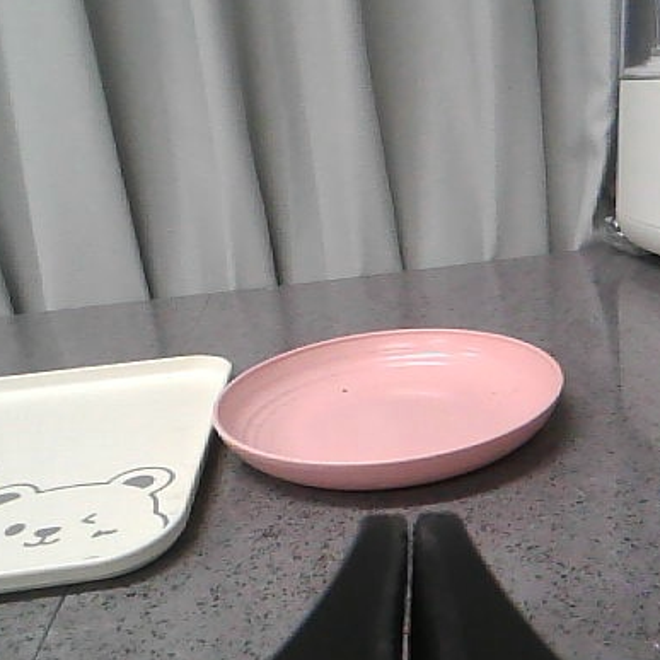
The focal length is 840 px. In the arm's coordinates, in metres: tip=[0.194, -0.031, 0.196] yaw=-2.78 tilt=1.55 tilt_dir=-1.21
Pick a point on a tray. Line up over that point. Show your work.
Tray: at (43, 478)
Where the gripper would land: below the image
Offset right in the image: about -0.213 m
Offset up in the image: about 0.308 m
Image right, in the arm's axes = (cos(yaw), sin(yaw)) = (cos(-2.78), sin(-2.78)) = (-0.935, -0.354)
Image up, in the arm's axes = (-sin(yaw), cos(yaw)) = (0.354, -0.935)
Move = offset right * image right + offset up * image up = -0.213 * (-0.935, -0.354) + 0.308 * (0.354, -0.935) = (0.308, -0.213) m
Target = tip + move = (0.194, -0.031) + (0.308, -0.213) = (0.502, -0.244) m
Length of the move = sqrt(0.308^2 + (-0.213)^2) = 0.374 m
Lined up to begin with (within 0.02 m)? 0.374 >= 0.02, so no
